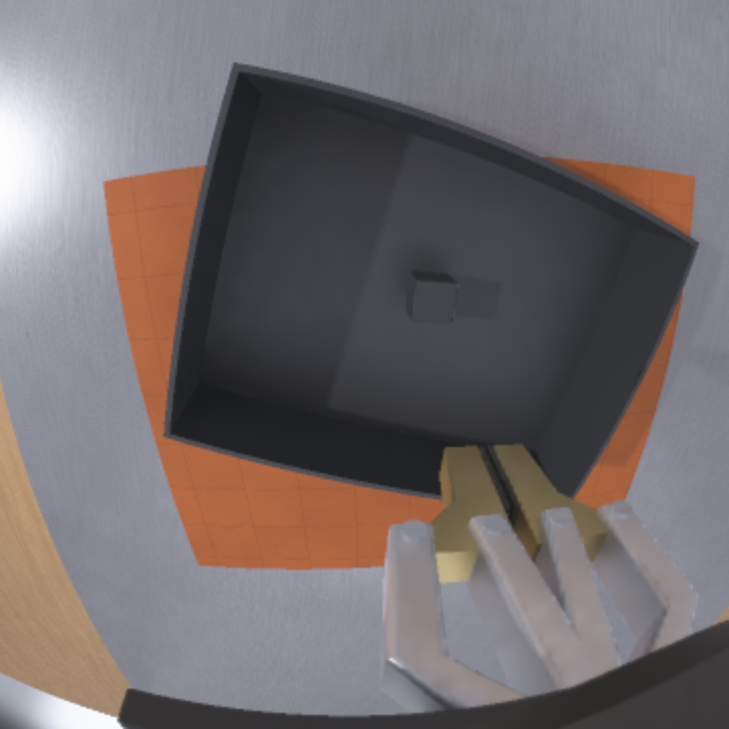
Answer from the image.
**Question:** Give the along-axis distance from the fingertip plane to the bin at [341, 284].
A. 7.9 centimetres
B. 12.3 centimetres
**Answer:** B

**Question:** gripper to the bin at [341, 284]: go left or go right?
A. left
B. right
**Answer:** A

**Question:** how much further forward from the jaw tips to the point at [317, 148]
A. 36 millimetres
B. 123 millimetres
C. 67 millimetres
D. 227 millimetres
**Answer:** B

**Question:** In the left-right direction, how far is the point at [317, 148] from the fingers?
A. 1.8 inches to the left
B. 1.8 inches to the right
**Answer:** A

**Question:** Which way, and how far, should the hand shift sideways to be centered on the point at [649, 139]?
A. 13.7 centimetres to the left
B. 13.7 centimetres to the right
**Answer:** B

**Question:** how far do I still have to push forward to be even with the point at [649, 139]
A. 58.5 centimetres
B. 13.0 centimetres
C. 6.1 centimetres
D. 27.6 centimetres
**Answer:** B

